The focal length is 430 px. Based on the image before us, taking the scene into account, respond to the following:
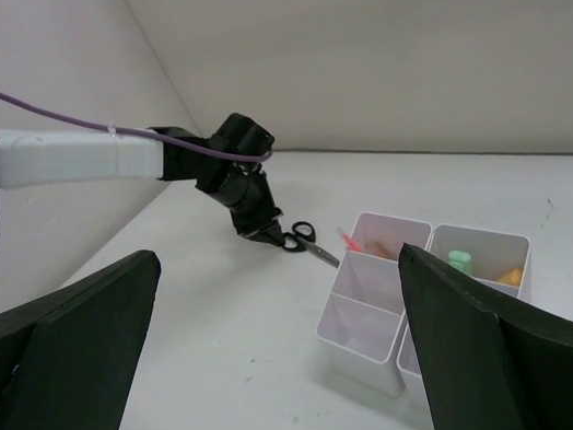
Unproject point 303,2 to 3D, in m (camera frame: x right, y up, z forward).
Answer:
(0.031, 0.384, 0.765)

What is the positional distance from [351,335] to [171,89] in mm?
845

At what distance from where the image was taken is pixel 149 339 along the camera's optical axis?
2.257 ft

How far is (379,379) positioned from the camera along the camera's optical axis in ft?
1.54

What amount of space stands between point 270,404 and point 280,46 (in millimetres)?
656

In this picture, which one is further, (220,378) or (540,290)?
(220,378)

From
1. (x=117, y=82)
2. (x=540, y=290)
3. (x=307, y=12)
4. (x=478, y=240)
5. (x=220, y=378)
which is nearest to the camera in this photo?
(x=478, y=240)

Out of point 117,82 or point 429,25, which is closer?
point 429,25

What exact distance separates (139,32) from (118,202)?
41.8cm

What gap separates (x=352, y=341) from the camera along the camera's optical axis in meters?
0.54

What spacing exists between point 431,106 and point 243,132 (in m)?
0.38

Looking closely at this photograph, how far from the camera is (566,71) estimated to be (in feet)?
2.02

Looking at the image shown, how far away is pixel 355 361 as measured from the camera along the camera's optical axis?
1.559 ft

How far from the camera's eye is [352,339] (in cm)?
54.2

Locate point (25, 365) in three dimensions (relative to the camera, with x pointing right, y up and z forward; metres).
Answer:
(-0.046, -0.027, 0.078)

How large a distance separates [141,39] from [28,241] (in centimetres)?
53.6

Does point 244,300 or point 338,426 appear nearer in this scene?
point 338,426

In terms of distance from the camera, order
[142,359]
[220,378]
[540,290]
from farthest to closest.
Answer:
[142,359] > [220,378] > [540,290]

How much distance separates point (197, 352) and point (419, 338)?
0.56m

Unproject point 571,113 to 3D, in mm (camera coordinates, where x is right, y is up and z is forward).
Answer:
(443, 158, 653)

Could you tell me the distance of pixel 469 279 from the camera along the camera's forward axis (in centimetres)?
10.8

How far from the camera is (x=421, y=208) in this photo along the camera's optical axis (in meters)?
0.70

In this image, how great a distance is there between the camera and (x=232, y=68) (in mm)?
967
